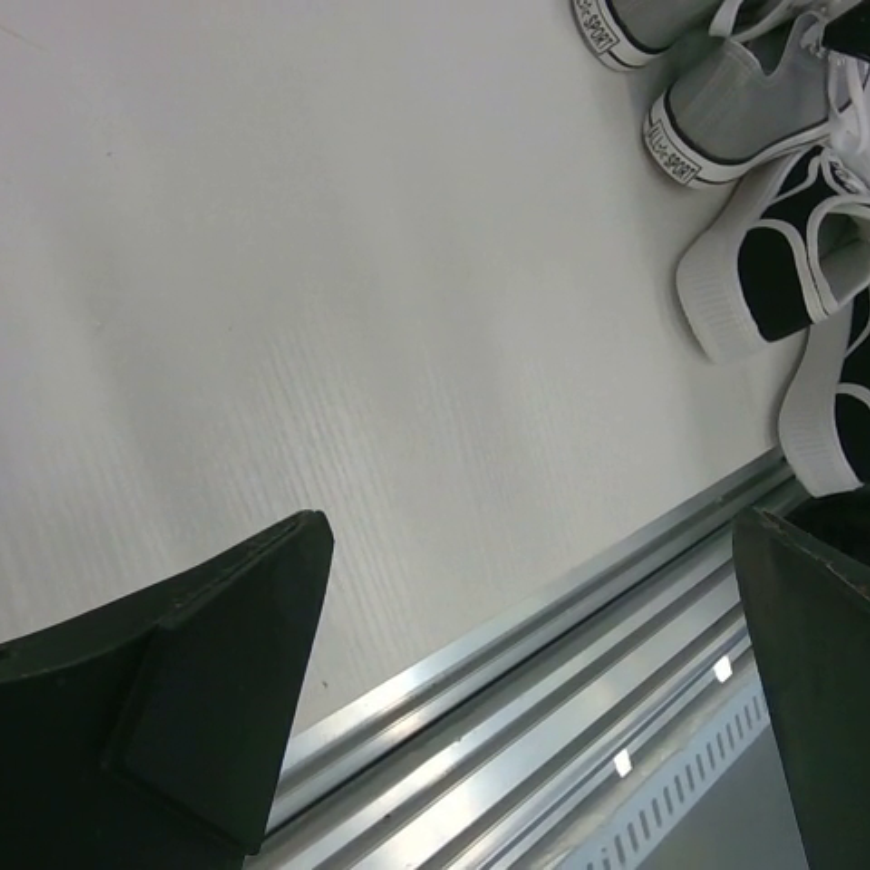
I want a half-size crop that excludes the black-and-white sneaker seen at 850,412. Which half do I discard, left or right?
Right
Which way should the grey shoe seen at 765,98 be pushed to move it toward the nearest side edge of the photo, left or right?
Right
